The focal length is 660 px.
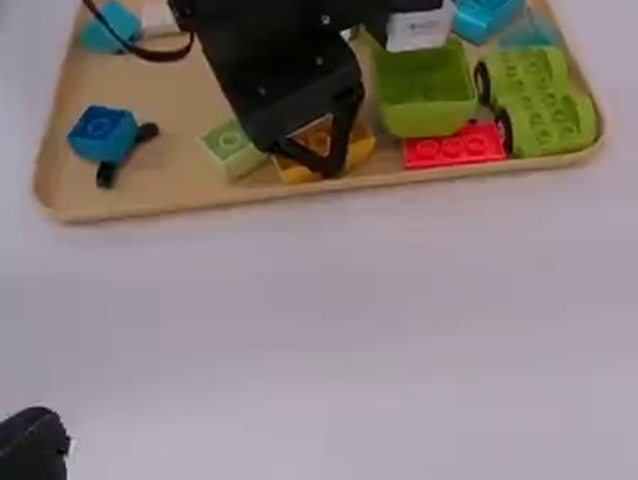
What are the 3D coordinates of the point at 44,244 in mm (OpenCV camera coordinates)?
(-169, 2, 427)

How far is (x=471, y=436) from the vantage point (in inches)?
12.91

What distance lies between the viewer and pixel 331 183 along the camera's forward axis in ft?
1.366

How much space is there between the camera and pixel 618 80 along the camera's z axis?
0.461 meters

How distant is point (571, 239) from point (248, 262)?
19.4 centimetres

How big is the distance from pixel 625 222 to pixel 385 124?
159 mm

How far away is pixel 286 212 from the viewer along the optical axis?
0.422 metres

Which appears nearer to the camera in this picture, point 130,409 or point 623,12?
point 130,409

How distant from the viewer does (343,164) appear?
0.408 metres

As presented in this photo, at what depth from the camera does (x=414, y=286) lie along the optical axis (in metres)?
0.380

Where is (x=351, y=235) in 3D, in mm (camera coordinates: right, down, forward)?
(21, -3, 406)

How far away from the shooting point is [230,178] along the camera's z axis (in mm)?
428

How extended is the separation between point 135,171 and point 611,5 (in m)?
0.395

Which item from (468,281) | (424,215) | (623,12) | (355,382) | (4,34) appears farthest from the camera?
(4,34)

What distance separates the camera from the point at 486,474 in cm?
31.6

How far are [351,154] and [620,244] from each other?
6.79 inches

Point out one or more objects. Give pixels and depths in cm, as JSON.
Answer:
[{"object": "light green brick", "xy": [233, 147], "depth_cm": 42.3}]

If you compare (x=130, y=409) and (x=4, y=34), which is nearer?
(x=130, y=409)
